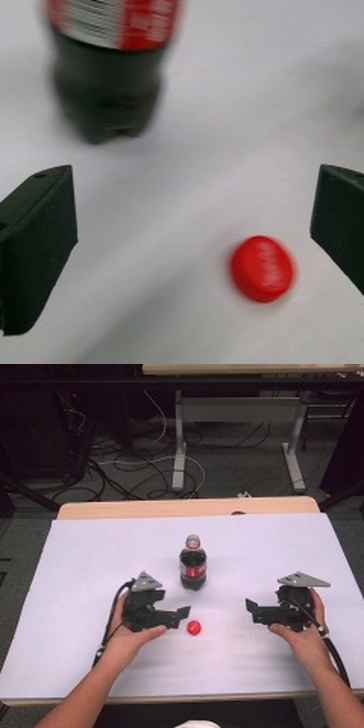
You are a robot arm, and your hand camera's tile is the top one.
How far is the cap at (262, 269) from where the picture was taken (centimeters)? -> 16 centimetres
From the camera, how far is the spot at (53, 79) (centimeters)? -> 17 centimetres
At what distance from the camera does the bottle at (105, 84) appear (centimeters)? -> 15 centimetres
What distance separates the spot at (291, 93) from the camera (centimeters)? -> 26 centimetres
